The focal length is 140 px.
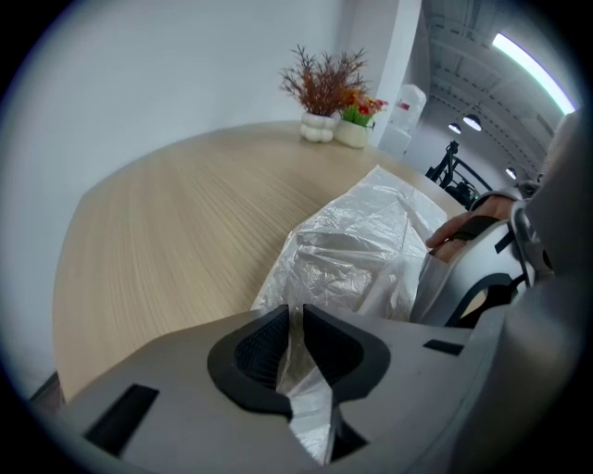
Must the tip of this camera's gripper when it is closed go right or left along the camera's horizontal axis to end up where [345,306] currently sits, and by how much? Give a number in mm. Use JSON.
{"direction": "right", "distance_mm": 40}

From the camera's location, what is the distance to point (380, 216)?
0.647ft

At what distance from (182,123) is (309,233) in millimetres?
589

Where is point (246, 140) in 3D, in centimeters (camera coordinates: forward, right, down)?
(34.7, -13.5, -27.0)

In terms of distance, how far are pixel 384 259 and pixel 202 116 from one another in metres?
0.673

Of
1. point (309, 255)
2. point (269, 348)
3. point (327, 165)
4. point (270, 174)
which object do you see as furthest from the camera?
point (327, 165)

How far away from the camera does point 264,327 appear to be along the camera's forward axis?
0.073 m

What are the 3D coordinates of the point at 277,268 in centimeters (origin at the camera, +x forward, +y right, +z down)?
(13.3, -1.6, 3.3)

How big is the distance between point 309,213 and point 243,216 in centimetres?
8.5

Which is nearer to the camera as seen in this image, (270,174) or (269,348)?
(269,348)

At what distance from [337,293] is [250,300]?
0.080 meters

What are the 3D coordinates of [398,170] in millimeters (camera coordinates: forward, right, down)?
(363, 332, -202)

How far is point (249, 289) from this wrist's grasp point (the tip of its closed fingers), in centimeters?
4.7

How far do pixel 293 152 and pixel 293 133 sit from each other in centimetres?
18.8

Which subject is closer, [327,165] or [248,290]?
[248,290]

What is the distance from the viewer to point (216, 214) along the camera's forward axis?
16.4 cm

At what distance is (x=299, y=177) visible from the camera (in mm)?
238

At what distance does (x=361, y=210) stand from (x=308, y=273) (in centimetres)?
13.3

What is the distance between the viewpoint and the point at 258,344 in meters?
0.066

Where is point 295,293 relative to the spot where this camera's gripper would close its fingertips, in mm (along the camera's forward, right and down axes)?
(14, -7, 1)

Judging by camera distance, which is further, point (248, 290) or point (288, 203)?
point (288, 203)

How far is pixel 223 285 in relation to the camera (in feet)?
0.373

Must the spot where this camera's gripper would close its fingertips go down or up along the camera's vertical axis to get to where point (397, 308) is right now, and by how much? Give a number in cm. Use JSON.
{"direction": "down", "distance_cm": 2.7}

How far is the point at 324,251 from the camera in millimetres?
145

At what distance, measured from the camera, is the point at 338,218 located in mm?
181

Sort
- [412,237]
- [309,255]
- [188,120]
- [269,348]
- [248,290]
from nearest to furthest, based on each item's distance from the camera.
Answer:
[269,348] < [248,290] < [309,255] < [412,237] < [188,120]

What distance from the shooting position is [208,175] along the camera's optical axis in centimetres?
21.8
